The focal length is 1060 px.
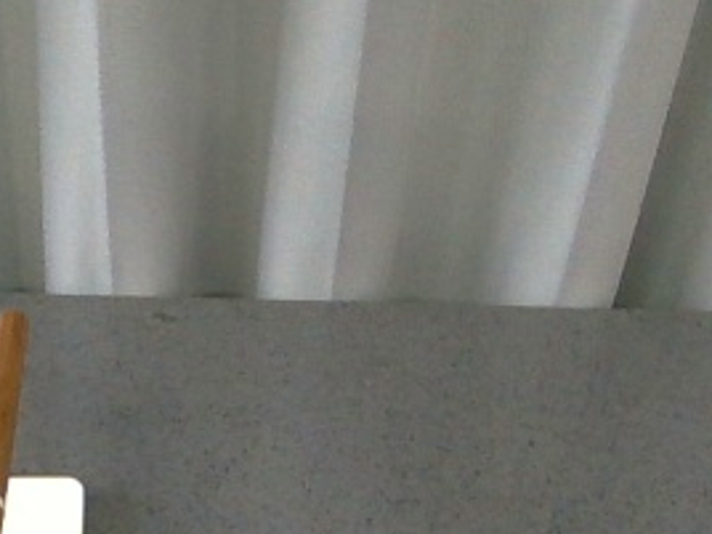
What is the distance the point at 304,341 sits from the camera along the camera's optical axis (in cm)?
66.2

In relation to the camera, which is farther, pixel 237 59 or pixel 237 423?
pixel 237 59

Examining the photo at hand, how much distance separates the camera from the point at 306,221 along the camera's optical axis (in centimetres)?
67.6

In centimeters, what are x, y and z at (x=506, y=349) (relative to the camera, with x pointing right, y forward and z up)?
(9.2, 68.6, -5.2)

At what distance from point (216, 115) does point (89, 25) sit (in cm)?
10.2

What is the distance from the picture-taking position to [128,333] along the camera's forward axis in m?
0.65

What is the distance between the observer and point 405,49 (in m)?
0.63

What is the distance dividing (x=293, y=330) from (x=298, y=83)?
0.15m

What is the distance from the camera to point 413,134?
66.9cm

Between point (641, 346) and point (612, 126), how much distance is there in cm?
14.6

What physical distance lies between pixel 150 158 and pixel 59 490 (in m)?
0.22

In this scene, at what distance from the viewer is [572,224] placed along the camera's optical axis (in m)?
0.70

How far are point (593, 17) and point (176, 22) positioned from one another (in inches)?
9.36

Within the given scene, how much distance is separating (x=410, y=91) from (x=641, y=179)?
6.49 inches

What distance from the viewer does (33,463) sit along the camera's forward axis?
0.53m

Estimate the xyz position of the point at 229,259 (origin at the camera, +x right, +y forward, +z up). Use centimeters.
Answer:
(-8.5, 70.4, 0.5)

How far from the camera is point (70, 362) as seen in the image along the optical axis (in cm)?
61.0

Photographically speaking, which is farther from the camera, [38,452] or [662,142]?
[662,142]

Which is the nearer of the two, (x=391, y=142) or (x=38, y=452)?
(x=38, y=452)

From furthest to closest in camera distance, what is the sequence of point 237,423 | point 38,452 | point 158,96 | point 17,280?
point 17,280
point 158,96
point 237,423
point 38,452

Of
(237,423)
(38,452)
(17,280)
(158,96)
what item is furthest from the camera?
(17,280)

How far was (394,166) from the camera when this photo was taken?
0.67 meters

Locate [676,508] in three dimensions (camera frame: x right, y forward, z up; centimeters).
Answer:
(16.1, 56.1, -12.4)
